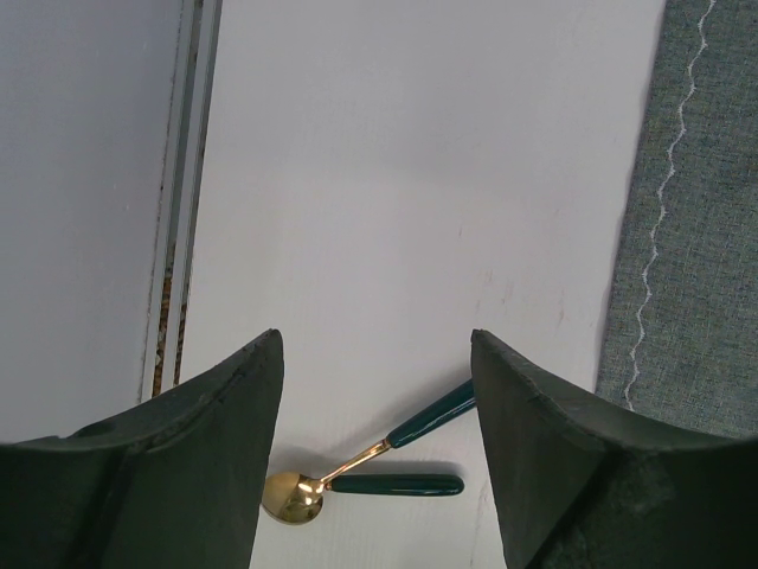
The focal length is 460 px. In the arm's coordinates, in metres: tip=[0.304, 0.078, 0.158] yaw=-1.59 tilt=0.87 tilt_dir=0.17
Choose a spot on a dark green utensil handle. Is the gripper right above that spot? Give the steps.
Dark green utensil handle: pixel (380, 485)
Going straight down, the gripper lands at: (429, 309)
Gap right in the image ≈ -0.032 m
Gap up in the image ≈ -0.113 m
Image right, in the arm's axes = (cos(yaw), sin(yaw)) = (cos(-1.59), sin(-1.59)) = (-0.019, -1.000)
Image up, in the arm's axes = (-sin(yaw), cos(yaw)) = (1.000, -0.019)
Move = gap right × image right + gap up × image up = -0.032 × (-0.019, -1.000) + (-0.113) × (1.000, -0.019) = (-0.112, 0.034) m
Goal = tip + move = (0.304, 0.078) + (-0.112, 0.034) = (0.192, 0.112) m
Length of the move = √((-0.112)² + 0.034²) = 0.117 m
Lined up (within 0.02 m)? 0.117 ≥ 0.02, so no
